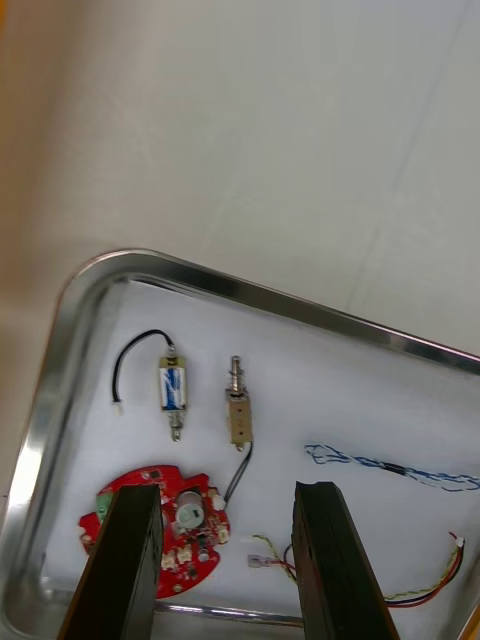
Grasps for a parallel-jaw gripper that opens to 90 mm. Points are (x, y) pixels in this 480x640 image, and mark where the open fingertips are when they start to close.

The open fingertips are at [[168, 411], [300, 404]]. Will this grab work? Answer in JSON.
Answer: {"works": false, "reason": "blocked"}

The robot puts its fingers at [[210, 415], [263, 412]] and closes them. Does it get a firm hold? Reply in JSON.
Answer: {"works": true}

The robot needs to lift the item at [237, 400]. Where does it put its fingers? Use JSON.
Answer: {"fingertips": [[208, 402], [265, 395]]}

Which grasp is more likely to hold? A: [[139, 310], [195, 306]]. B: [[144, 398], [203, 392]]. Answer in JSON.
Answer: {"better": "B", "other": "misses"}

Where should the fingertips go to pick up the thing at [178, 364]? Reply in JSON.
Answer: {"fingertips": [[144, 397], [203, 393]]}

